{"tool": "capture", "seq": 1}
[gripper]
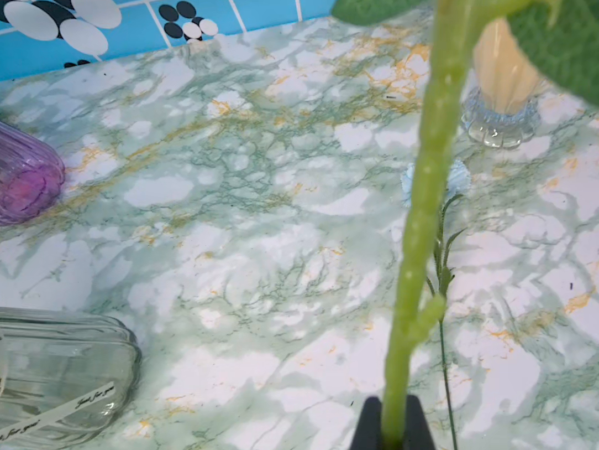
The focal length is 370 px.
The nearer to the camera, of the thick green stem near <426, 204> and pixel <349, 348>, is the thick green stem near <426, 204>.
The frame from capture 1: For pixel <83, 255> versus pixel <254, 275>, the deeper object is pixel <83, 255>.
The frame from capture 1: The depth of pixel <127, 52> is 62.3 centimetres.
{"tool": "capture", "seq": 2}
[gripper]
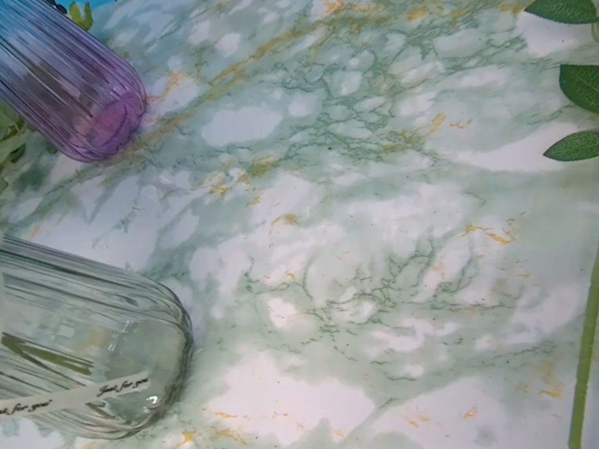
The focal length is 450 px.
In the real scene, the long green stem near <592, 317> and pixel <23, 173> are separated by 57.0 centimetres, point to point.
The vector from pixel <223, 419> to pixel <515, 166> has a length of 22.4 centimetres.
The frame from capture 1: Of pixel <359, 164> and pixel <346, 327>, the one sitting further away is pixel <359, 164>.
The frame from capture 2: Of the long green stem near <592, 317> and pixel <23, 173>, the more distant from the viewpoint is pixel <23, 173>.
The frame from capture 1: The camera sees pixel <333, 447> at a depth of 31.9 centimetres.
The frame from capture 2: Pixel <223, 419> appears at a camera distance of 26.9 centimetres.
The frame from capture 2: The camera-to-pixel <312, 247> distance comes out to 29.8 centimetres.
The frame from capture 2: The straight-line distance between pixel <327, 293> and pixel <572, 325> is 13.4 centimetres.
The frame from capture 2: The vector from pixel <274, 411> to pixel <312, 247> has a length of 10.1 centimetres.
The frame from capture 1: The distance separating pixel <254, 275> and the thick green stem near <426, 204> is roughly 35.5 centimetres.
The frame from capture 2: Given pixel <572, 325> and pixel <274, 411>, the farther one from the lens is pixel <274, 411>.
